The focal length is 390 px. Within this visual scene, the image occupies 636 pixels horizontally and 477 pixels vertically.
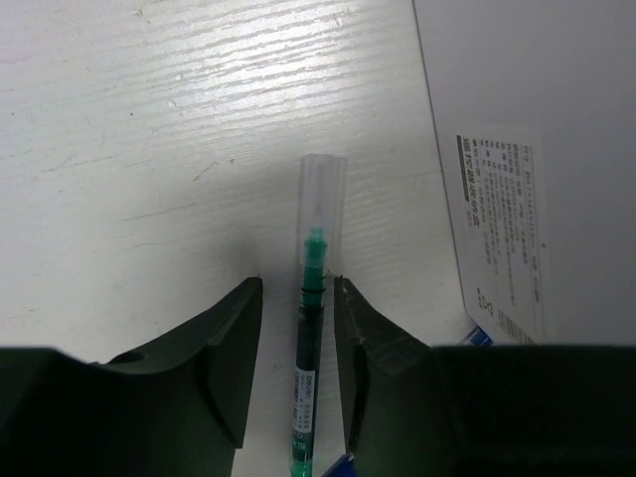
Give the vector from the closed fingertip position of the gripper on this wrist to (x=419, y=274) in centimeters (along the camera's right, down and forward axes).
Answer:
(4.9, -0.4, 0.6)

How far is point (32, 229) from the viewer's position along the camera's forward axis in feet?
0.463

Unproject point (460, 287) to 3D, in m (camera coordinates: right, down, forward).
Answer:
(0.061, 0.018, 0.158)

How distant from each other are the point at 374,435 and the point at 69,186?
0.133 meters

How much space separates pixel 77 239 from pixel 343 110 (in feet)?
0.355

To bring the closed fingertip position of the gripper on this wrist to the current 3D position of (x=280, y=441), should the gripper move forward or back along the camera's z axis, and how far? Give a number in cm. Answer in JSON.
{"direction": "forward", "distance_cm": 2.3}

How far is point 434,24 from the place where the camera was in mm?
117

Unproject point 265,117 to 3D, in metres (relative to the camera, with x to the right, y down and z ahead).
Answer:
(-0.016, -0.044, 0.136)

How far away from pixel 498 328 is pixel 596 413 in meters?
0.106

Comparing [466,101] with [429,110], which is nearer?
[466,101]

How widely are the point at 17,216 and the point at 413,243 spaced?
147mm

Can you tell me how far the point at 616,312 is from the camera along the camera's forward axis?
7.3 cm

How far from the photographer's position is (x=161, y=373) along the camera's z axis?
60 mm

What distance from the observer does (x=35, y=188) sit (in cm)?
13.8

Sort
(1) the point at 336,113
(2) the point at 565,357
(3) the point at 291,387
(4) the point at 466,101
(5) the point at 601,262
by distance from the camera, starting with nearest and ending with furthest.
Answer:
(2) the point at 565,357, (5) the point at 601,262, (4) the point at 466,101, (1) the point at 336,113, (3) the point at 291,387

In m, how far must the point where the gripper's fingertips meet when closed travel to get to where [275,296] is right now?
0.011

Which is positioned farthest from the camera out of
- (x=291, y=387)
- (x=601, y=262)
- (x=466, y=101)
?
(x=291, y=387)

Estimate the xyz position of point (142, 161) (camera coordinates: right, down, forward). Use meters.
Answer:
(-0.059, -0.029, 0.137)

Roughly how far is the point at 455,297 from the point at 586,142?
0.328ft

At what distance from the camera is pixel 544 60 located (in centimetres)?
7.3

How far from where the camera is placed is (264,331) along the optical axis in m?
0.158

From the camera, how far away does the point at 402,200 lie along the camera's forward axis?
14.7 cm

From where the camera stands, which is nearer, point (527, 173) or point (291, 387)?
point (527, 173)

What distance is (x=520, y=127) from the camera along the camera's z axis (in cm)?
8.6

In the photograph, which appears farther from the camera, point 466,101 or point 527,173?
point 466,101

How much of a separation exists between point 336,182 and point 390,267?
0.131 ft

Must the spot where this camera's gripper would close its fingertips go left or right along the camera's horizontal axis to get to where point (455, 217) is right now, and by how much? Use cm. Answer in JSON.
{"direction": "right", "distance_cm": 5.8}
